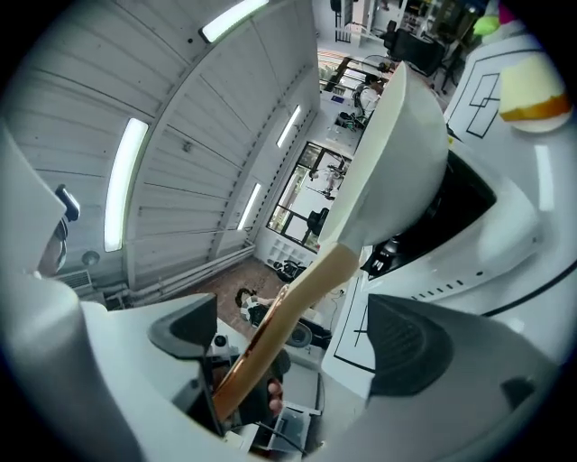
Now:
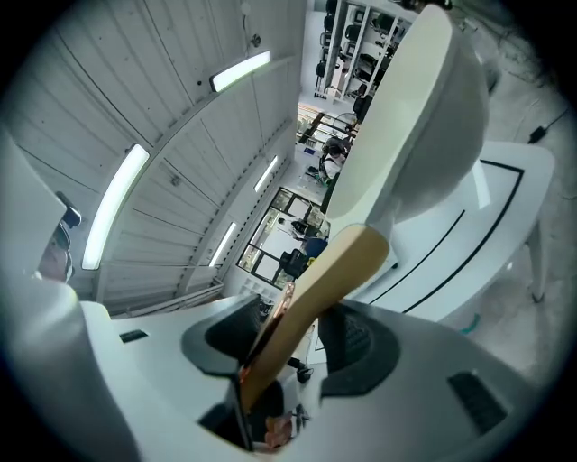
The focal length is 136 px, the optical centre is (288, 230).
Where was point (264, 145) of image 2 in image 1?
[283, 95]
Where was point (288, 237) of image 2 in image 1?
[318, 196]
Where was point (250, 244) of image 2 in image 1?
[279, 206]
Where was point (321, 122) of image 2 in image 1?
[348, 67]
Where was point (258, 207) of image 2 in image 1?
[284, 166]
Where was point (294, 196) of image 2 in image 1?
[323, 151]
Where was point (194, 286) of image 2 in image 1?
[225, 250]
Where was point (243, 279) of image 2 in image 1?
[273, 240]
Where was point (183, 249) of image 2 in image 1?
[209, 215]
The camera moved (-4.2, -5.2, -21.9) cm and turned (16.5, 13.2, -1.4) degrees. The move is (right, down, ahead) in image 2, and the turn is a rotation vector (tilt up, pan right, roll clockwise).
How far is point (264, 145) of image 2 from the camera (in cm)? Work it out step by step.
Same point in image 1: (283, 95)
Lens distortion: too large to triangulate
Depth ≈ 324.9 cm
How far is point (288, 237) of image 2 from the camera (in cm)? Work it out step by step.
Same point in image 1: (318, 196)
Lens distortion: small
Corrected for the turn = (318, 196) rotated by (-16.5, -13.2, 1.4) degrees = (286, 237)
Disparity in x = 286 − 288 = -2 px, too small to triangulate
Depth ≈ 398.0 cm
